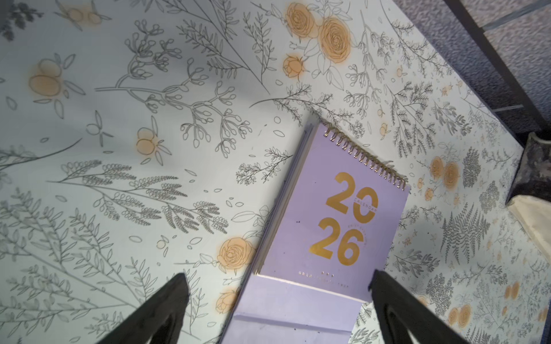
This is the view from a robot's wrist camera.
range to the spiral binding at (362, 153) (centimeters): 20.7
the spiral binding at (362, 153) offset above or below gripper aim (wrist camera) (centimeters): up 1.0
the spiral binding at (362, 153) sideways distance from gripper (centimeters): right 9.0
